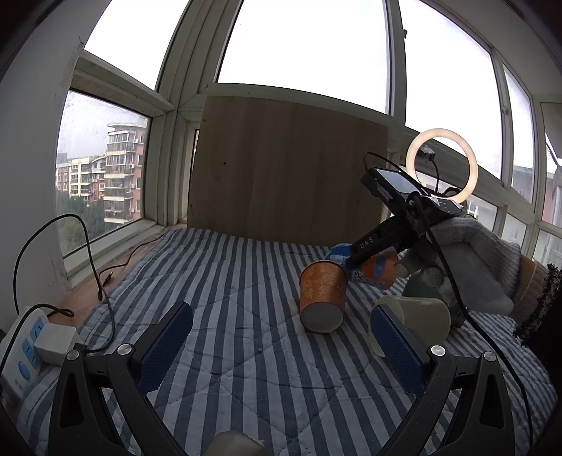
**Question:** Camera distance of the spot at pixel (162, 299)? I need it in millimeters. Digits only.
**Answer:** 256

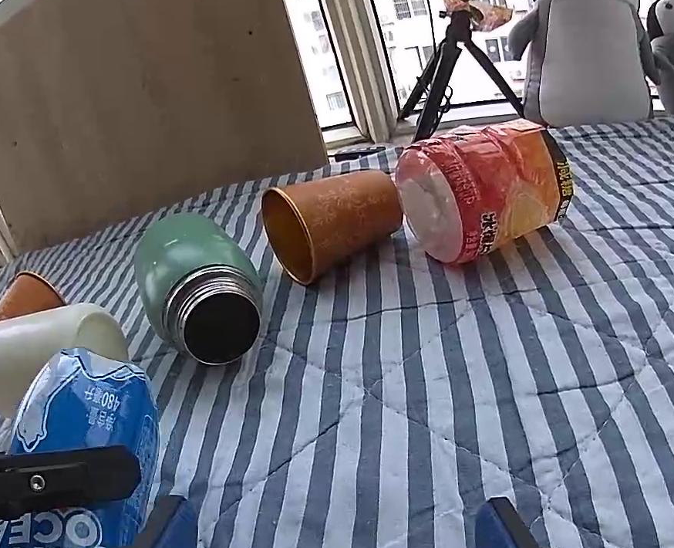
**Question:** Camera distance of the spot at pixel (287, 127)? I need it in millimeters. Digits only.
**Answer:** 588

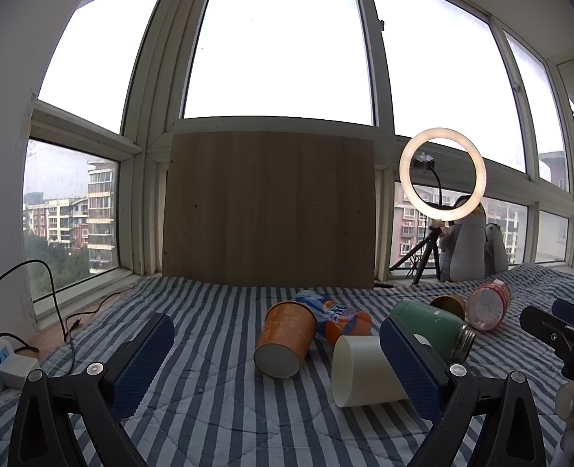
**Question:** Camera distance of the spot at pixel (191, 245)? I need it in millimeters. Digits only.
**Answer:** 599

